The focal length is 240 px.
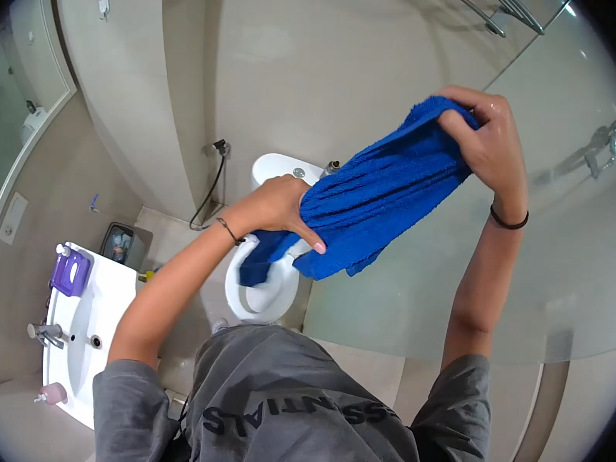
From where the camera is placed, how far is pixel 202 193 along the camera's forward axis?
1.308 metres

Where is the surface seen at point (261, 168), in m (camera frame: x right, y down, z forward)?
(-0.183, -0.248, 0.903)

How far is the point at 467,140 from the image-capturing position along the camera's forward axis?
15.3cm

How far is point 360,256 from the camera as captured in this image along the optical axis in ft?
1.055

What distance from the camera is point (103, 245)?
0.971m

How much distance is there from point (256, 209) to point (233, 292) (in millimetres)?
874

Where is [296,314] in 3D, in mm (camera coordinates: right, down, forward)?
(-74, 566, 1541)

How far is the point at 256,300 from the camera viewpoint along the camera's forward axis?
1179mm

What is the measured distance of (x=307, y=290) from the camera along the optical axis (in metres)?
1.580

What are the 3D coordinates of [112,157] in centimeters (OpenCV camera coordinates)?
(-96.0, -37.9, 84.0)

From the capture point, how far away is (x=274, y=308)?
115.0 cm

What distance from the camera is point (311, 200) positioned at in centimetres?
32.6

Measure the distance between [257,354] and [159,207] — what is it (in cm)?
129.0

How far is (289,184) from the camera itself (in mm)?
331
